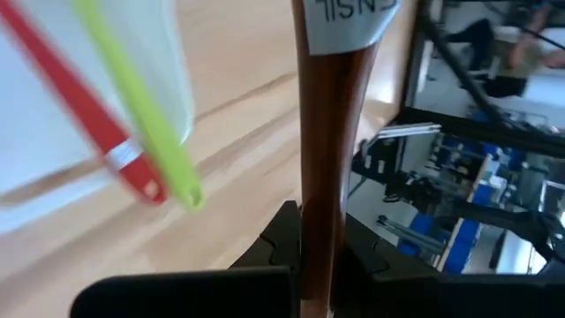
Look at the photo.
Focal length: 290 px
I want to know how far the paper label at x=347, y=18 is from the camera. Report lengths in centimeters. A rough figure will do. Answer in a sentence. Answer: The estimated depth of the paper label at x=347, y=18 from the camera is 5 centimeters.
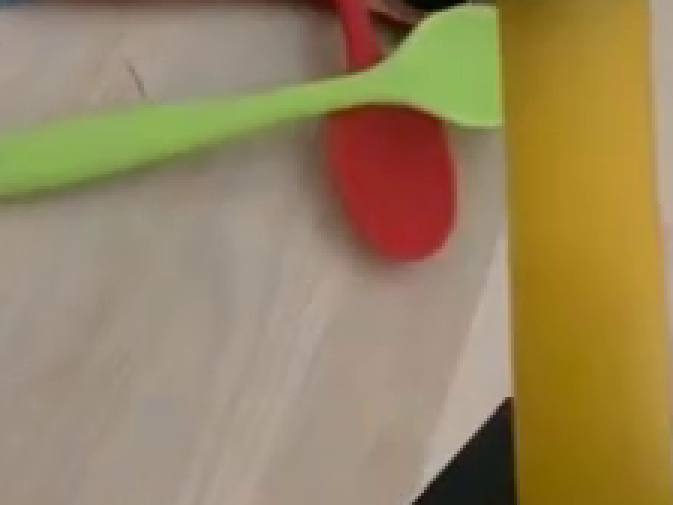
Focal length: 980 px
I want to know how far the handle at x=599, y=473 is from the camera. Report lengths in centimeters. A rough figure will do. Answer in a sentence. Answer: The estimated depth of the handle at x=599, y=473 from the camera is 7 centimeters.
